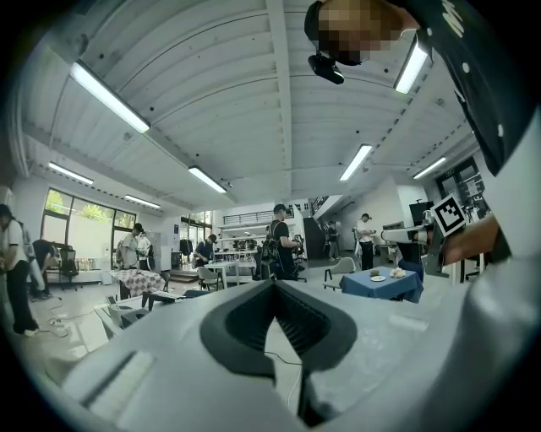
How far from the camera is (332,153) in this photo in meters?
2.343

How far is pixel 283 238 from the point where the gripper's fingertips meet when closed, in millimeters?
1595

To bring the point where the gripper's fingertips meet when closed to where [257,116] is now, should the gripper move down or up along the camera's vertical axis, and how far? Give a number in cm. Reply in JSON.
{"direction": "up", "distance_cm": 147.2}

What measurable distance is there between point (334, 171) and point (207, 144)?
2984mm

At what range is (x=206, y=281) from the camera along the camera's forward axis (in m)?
2.399

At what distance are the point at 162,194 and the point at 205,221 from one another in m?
2.026

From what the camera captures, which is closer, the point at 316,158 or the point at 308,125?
the point at 308,125

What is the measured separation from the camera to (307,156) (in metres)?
2.458

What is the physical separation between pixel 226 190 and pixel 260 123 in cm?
176.0

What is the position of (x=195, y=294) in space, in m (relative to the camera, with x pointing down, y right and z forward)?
(0.594, -0.582, 0.798)

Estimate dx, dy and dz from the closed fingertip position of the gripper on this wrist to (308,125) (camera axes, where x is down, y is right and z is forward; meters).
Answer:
(-1.496, 0.555, 1.580)

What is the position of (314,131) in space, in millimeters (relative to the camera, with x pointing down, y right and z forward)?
(-1429, 693, 1807)

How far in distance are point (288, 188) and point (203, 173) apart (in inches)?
88.46

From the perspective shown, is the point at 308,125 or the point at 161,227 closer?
the point at 308,125

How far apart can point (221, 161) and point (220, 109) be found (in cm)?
115.6

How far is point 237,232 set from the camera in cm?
397.2

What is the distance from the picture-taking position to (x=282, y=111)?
129.3 cm

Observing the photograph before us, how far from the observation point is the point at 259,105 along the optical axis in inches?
52.79

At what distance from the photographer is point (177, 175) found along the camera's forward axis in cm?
251.5

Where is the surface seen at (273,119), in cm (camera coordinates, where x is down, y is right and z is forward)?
(-142.6, 2.1, 157.5)

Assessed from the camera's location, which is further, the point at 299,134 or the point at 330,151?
the point at 330,151

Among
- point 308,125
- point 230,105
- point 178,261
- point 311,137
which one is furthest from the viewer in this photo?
point 178,261

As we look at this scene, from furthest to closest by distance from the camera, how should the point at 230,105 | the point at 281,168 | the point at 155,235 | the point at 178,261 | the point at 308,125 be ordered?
the point at 178,261
the point at 155,235
the point at 281,168
the point at 308,125
the point at 230,105

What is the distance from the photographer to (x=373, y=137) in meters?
1.817

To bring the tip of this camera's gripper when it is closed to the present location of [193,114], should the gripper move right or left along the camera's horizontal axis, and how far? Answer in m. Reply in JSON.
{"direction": "left", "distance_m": 1.070}

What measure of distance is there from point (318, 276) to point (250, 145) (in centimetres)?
374.0

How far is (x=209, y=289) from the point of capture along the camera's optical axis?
2.617 meters
